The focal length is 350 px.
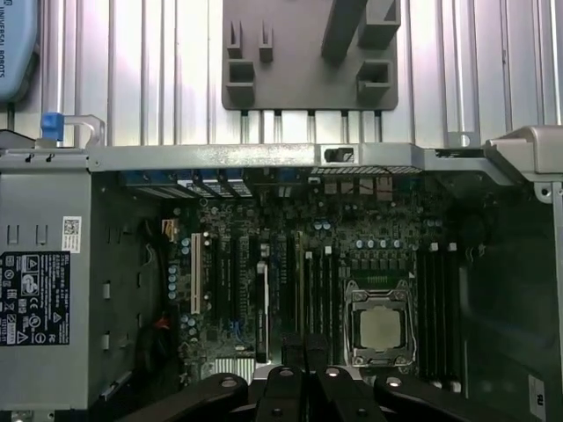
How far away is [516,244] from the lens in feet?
0.94

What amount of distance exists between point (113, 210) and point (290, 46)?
0.28 m

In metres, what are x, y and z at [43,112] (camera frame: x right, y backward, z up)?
(-0.282, -0.411, 0.124)

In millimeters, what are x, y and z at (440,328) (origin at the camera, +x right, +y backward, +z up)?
(176, -380, -123)

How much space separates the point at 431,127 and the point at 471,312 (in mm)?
215

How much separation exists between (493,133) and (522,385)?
27.7 cm

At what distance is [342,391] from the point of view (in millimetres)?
97

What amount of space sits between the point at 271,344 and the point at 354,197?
186 mm

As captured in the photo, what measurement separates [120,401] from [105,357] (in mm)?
38

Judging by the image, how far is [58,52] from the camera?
41.5 cm

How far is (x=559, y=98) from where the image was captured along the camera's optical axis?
0.42 meters

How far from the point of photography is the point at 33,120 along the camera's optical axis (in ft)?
1.34

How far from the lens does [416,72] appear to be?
419 millimetres

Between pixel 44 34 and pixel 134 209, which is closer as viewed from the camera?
pixel 134 209

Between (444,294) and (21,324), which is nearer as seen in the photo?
(21,324)

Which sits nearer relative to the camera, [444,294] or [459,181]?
[459,181]

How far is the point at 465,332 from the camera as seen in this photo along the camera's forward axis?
14.78 inches

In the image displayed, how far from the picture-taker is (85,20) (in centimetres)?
41.8

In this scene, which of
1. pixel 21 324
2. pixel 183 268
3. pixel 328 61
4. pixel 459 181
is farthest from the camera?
pixel 328 61

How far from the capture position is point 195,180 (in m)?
0.28

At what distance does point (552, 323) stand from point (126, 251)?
33.2cm

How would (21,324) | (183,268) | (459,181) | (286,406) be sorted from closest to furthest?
(286,406) → (21,324) → (459,181) → (183,268)

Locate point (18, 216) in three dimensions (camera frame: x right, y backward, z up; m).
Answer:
(-0.182, -0.239, 0.000)
